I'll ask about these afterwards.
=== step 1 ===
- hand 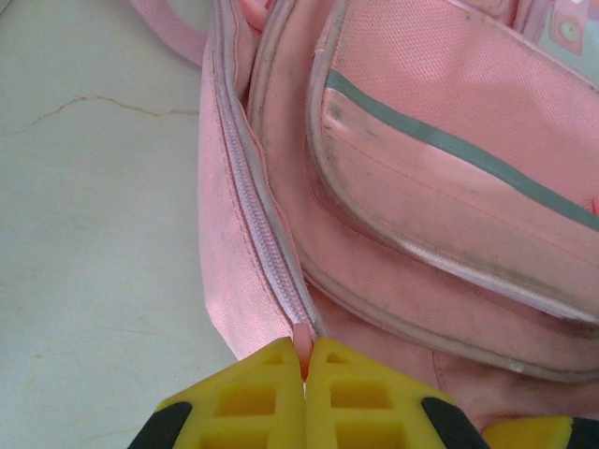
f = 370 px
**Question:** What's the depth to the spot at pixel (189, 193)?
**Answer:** 197 mm

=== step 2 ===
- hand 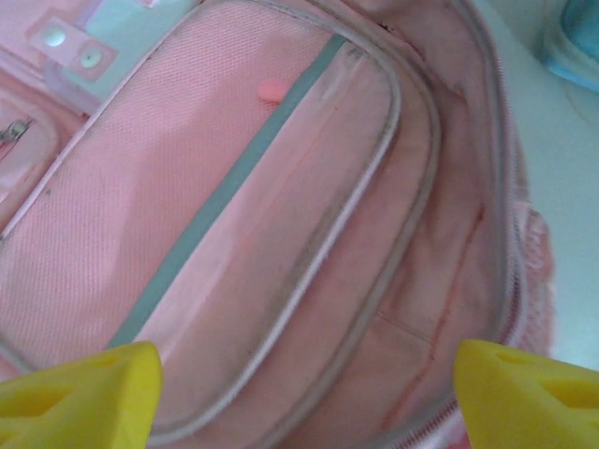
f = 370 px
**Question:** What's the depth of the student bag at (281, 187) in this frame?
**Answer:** 169 mm

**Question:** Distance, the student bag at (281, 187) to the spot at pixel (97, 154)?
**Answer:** 102 mm

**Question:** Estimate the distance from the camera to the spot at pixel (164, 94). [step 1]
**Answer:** 202 mm

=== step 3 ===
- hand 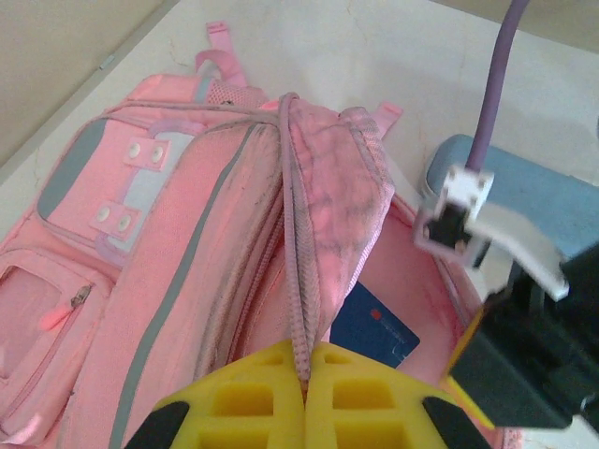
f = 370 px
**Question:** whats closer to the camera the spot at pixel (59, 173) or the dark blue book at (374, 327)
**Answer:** The dark blue book at (374, 327)

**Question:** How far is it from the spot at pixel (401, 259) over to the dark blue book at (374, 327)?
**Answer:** 87 mm

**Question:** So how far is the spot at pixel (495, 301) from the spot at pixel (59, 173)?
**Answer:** 370 mm

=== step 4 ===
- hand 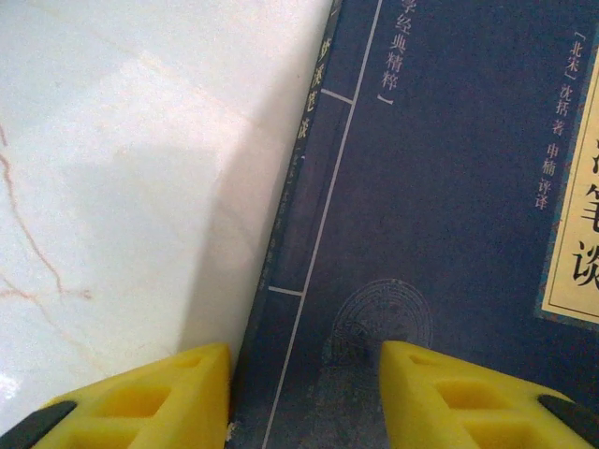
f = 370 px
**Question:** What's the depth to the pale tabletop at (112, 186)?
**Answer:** 81 mm

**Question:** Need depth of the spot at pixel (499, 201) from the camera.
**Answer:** 108 mm

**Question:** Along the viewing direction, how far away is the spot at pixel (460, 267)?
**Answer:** 105 mm

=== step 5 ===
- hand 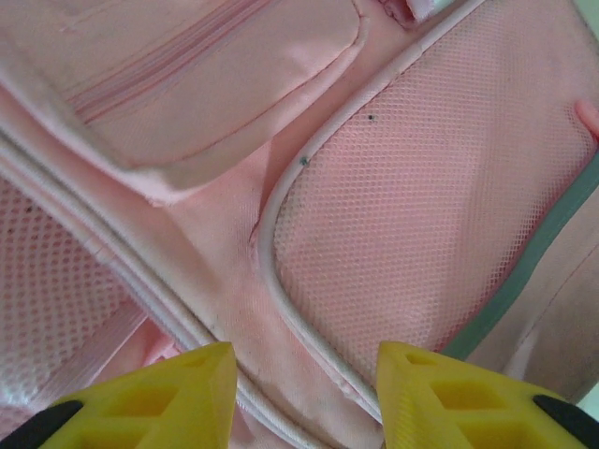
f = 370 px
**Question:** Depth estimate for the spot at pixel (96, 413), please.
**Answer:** 60 mm

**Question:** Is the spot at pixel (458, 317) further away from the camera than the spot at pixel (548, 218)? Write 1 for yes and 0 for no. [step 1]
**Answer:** 0

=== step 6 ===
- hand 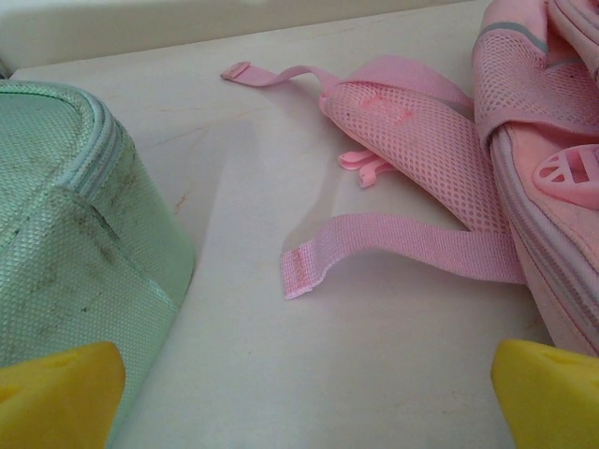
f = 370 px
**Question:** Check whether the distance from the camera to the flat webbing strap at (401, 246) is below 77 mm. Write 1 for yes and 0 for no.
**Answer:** 0

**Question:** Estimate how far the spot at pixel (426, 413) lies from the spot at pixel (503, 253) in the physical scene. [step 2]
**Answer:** 68 mm

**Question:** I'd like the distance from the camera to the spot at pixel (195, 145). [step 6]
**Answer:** 262 mm

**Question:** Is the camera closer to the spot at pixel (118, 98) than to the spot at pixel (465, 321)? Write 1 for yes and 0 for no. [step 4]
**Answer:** 1

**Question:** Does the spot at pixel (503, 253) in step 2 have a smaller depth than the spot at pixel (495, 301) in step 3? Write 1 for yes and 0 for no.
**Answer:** 1

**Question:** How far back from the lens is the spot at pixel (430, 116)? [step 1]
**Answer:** 175 mm

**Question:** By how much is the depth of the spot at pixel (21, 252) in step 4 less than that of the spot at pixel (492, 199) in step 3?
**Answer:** 253 mm

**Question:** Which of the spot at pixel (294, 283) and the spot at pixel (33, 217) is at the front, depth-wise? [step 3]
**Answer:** The spot at pixel (294, 283)

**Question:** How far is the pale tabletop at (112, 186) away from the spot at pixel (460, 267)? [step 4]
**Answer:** 93 mm

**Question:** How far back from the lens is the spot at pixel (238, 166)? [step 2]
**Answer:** 173 mm

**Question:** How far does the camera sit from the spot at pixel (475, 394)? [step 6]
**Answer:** 139 mm

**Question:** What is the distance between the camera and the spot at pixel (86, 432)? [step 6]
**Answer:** 81 mm

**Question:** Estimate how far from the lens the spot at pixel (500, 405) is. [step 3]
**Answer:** 187 mm

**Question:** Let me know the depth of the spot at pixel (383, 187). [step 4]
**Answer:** 97 mm

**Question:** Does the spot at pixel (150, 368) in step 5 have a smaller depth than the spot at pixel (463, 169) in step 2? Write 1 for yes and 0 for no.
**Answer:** 1

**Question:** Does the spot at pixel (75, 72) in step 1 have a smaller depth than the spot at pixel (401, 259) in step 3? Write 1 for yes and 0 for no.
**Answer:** 1

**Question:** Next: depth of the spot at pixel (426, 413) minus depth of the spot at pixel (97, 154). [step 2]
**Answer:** -57 mm

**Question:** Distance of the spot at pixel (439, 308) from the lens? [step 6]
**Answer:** 163 mm

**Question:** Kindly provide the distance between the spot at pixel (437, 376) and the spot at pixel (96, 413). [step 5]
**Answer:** 62 mm

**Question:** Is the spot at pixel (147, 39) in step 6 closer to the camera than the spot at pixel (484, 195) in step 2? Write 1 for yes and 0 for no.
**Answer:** 0

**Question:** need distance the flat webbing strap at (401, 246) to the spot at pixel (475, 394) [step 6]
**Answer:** 64 mm

